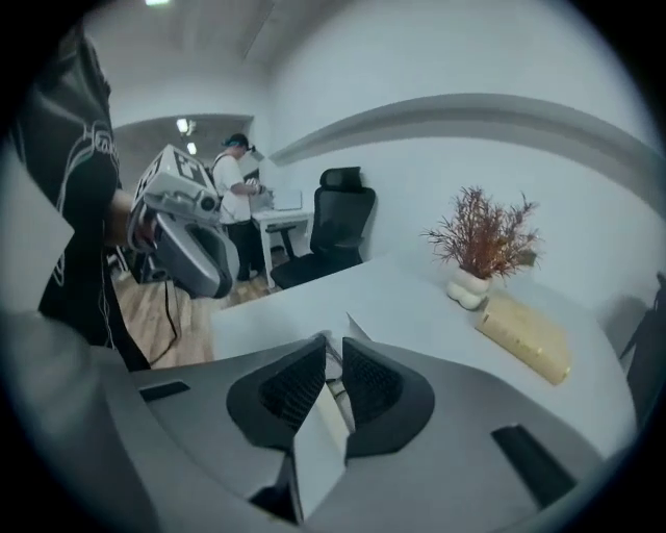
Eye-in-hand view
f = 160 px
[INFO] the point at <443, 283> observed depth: 40 cm
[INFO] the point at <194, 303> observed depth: 133 cm
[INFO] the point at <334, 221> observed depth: 117 cm
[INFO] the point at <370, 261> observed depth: 51 cm
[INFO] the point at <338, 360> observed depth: 19 cm
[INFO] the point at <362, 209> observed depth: 102 cm
